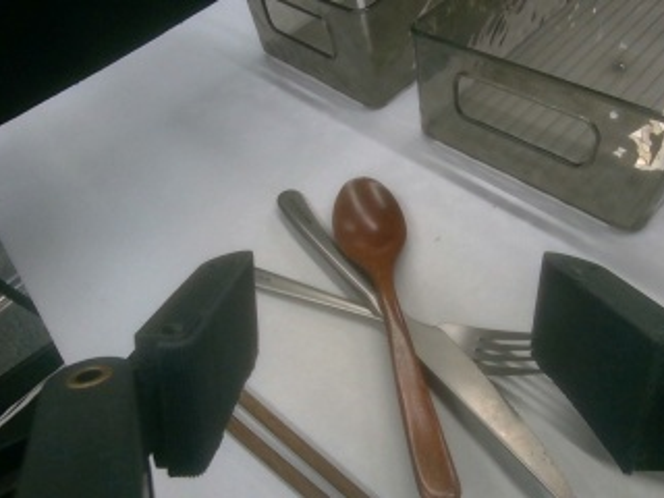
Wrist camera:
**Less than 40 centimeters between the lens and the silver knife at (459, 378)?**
yes

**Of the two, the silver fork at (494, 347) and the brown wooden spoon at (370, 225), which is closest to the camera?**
the silver fork

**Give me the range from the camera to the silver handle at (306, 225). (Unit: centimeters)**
Somewhere near 27.7 centimeters.

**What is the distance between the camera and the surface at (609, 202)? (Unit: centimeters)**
Estimated at 22.6 centimeters.

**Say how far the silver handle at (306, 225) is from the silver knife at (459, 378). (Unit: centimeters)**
approx 12.9 centimeters

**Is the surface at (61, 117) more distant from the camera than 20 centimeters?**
yes

